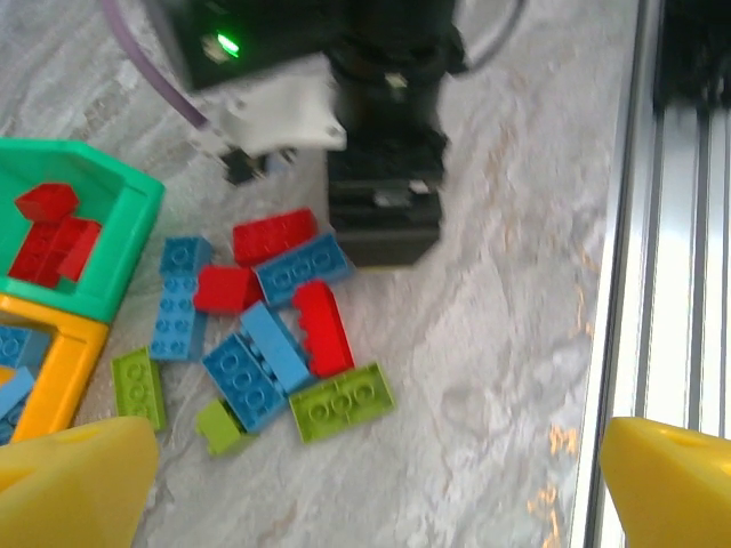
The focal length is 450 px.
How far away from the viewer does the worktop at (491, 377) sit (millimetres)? about 296 millimetres
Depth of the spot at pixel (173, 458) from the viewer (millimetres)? about 317 millimetres
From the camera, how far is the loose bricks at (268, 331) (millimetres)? about 302 millimetres
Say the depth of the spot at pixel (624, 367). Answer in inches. about 11.2 inches
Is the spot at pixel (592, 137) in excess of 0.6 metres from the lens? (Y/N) N
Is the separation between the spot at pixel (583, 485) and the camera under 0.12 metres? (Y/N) N
